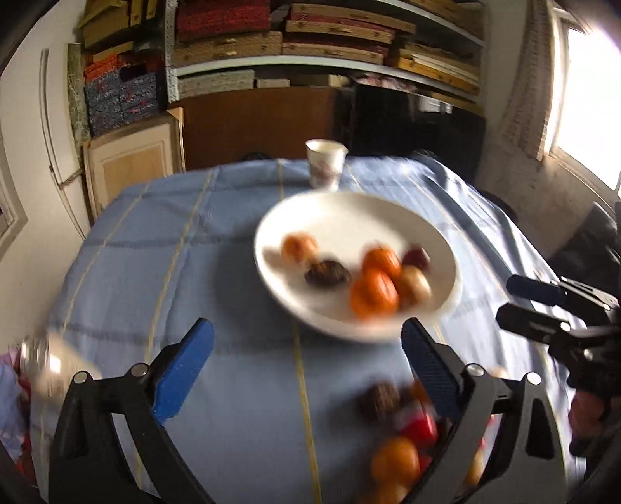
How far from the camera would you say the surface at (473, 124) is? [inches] 42.5 inches.
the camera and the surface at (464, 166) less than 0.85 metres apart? No.
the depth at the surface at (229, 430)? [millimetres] 155 millimetres.
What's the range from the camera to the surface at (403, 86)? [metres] 1.104 metres.
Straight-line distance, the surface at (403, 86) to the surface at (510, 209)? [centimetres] 103.6 centimetres.
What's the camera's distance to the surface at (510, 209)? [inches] 43.6 inches.
